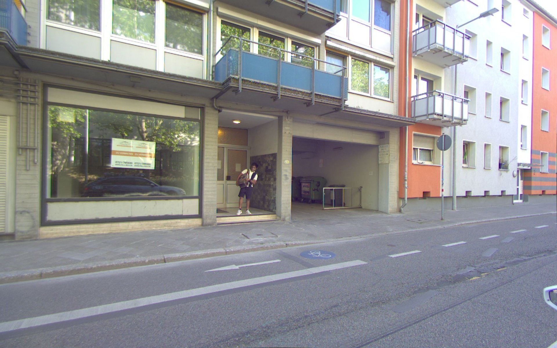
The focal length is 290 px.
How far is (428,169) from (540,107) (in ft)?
44.4

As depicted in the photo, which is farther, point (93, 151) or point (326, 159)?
point (93, 151)

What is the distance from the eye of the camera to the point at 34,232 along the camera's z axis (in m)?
6.29

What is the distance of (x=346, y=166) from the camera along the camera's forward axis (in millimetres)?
14453

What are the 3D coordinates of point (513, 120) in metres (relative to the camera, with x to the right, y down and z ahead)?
(14.34, -3.27, 17.60)

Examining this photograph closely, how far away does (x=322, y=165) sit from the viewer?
1611 cm

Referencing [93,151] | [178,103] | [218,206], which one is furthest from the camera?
[93,151]

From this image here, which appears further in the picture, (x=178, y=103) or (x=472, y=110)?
(x=472, y=110)

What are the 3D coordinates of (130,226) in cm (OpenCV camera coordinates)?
(-383, 122, 727)

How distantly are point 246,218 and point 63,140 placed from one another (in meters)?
7.71

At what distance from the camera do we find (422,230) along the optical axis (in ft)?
28.0

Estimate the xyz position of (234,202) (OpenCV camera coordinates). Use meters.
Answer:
(-1.83, 1.02, 11.27)

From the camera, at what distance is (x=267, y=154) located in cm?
1001

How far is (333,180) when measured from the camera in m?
15.3

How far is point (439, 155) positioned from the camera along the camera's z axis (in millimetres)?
13627

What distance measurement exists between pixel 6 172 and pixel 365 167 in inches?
482

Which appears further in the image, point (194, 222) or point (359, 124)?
point (359, 124)

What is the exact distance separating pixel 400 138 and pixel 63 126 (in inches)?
528

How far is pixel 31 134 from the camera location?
20.3 feet

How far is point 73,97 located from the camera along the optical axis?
22.0 feet

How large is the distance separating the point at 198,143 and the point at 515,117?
19870 millimetres

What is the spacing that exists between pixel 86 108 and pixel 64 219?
2.61 m

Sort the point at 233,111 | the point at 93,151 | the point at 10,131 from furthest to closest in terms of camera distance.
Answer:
the point at 93,151
the point at 233,111
the point at 10,131
